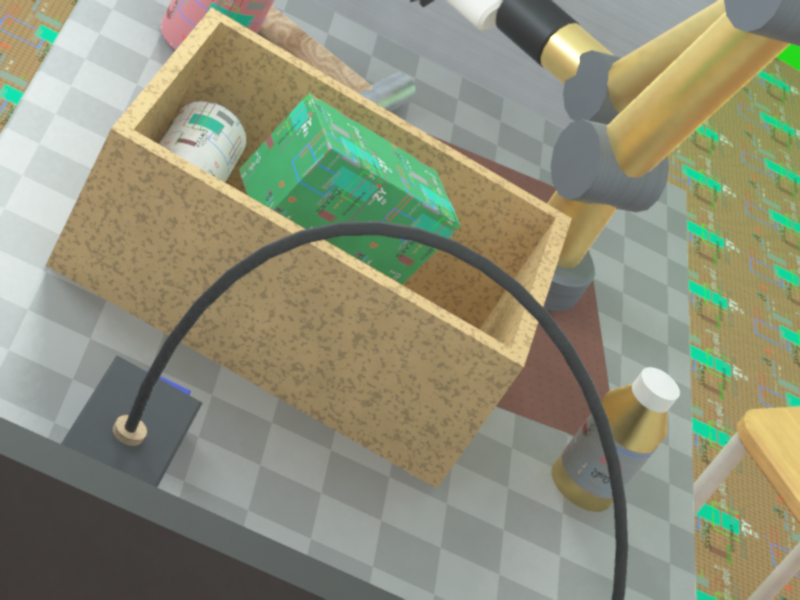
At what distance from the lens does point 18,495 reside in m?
0.77

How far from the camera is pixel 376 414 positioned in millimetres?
1221

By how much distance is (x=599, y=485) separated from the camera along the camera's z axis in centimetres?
128.6

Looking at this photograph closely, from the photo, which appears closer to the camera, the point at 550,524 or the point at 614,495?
the point at 614,495

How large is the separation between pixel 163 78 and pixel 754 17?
1.315 feet

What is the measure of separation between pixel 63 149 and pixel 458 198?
28.6cm

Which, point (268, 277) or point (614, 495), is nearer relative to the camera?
point (614, 495)

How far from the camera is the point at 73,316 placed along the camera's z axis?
3.927 ft

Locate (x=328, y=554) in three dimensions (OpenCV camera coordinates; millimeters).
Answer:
(-44, 158, 1146)

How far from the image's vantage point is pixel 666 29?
6.053 ft

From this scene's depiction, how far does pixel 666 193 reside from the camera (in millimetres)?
1705

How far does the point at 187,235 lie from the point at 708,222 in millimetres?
2746

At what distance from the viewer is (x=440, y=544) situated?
1202mm

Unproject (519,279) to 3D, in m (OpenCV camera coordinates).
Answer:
(0.086, -0.015, 1.333)

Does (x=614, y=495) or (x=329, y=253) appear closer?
(x=614, y=495)

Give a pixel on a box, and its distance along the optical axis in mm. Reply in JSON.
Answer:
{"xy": [349, 185], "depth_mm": 1200}

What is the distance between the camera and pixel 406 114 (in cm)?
158.8

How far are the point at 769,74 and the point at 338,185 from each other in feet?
11.47
